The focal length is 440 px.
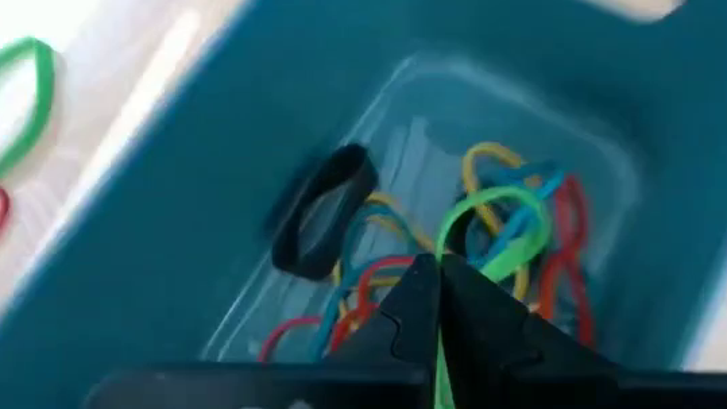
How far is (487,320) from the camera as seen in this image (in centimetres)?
7.0

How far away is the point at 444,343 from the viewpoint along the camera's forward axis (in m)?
0.091

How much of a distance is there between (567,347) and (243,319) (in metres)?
0.133

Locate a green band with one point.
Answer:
[501,227]

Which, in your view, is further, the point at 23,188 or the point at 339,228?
the point at 23,188

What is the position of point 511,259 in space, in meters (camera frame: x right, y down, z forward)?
(0.047, 0.018, 0.137)

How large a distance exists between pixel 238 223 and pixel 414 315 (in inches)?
3.77

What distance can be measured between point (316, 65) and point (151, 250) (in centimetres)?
7.5

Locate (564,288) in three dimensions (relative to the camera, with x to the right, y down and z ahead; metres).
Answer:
(0.071, 0.029, 0.150)

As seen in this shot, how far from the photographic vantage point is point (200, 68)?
0.352ft

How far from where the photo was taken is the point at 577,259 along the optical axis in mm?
156

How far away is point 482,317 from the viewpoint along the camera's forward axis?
7.2 centimetres

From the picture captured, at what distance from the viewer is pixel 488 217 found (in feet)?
0.482

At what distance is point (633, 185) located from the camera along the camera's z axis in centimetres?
16.2

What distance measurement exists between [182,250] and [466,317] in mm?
94

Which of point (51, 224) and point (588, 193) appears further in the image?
point (51, 224)

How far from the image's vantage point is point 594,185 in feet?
0.540

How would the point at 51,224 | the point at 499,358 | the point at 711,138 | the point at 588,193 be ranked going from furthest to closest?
the point at 51,224, the point at 588,193, the point at 711,138, the point at 499,358
